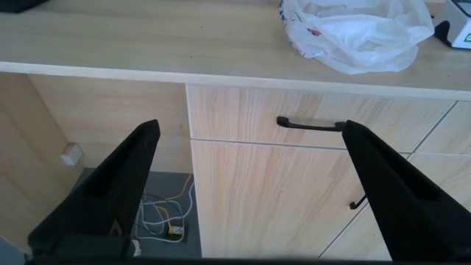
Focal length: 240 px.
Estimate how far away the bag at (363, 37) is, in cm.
35.6
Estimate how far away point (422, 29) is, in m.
0.360
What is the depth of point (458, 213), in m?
0.076
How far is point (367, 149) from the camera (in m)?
0.109
